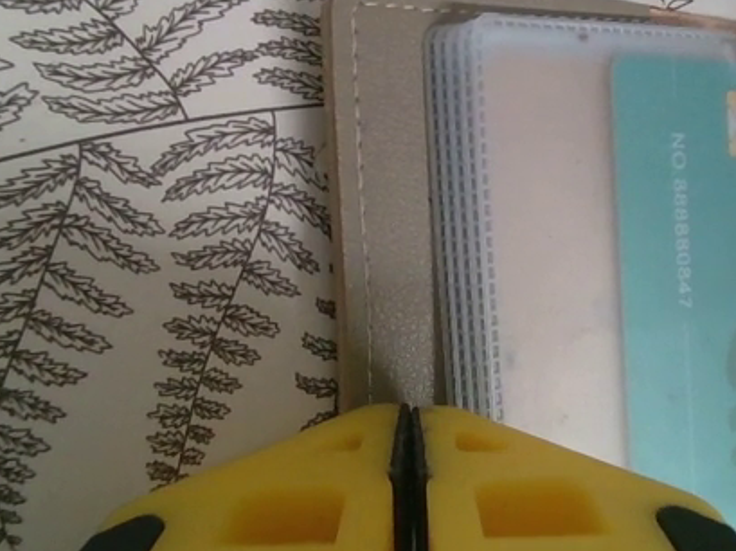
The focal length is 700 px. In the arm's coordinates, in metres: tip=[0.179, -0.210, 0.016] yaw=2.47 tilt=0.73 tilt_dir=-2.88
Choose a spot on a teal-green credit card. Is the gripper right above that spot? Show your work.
Teal-green credit card: at (733, 152)
Where the gripper would land: (392, 428)
Error right in the image ~ 0.054 m
Error up in the image ~ 0.040 m
Image right, in the arm's axes = (cos(yaw), sin(yaw)) = (cos(2.47), sin(2.47)) = (-0.783, 0.622)
Image up, in the arm's axes = (-sin(yaw), cos(yaw)) = (-0.622, -0.783)
Move = error right * image right + error up * image up = 0.054 * (-0.783, 0.622) + 0.040 * (-0.622, -0.783) = (-0.067, 0.002) m
Target = tip + move = (0.179, -0.210) + (-0.067, 0.002) = (0.112, -0.208) m
Length of the move = sqrt((-0.067)**2 + 0.002**2) = 0.067 m
Lined up (within 0.02 m)? 0.067 >= 0.02, so no
